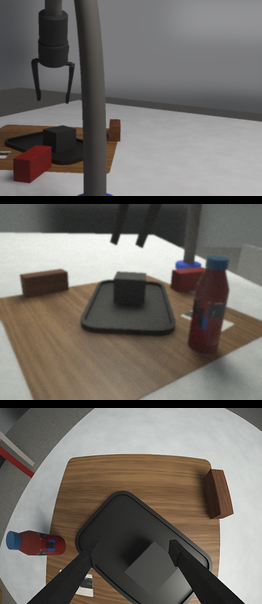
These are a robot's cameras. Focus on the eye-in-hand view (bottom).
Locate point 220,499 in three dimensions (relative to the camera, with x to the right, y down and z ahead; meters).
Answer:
(0.175, -0.012, 0.208)

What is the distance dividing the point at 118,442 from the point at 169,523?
0.852 ft

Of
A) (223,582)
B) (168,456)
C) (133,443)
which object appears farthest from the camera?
(133,443)

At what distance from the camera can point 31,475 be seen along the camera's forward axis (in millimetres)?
1070

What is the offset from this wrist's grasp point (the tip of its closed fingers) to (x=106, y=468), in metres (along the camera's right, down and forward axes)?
(-0.066, -0.137, 0.186)

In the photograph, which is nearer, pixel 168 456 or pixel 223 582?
pixel 223 582

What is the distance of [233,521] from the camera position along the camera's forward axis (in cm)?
23.6

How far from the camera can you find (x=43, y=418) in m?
1.643

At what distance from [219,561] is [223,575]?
3.8 centimetres

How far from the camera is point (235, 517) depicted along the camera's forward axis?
0.781 ft

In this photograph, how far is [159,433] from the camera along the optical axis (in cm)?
33.4

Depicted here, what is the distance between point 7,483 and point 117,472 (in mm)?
2011

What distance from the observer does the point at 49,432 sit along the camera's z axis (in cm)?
141.4

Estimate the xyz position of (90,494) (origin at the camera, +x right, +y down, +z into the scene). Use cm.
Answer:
(-9.5, -2.9, 29.3)

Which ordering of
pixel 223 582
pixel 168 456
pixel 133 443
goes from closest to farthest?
pixel 223 582 < pixel 168 456 < pixel 133 443

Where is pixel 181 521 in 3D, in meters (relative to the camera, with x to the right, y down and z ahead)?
(0.106, 0.033, 0.252)

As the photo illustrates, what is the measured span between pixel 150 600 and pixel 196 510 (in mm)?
213

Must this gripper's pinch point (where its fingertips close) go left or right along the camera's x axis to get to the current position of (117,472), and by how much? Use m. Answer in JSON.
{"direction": "left", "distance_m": 0.034}

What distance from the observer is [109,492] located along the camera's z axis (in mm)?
289

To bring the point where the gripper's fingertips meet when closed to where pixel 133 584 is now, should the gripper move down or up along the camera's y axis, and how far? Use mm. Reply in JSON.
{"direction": "down", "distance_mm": 114}

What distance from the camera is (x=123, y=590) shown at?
216mm

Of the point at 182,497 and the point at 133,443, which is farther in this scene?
the point at 133,443

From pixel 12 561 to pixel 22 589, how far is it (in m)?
0.098

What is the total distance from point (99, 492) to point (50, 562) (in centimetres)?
21.5

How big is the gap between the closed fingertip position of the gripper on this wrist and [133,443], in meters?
0.299

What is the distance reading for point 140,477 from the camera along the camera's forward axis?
29.2 centimetres

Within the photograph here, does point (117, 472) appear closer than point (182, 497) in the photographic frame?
No
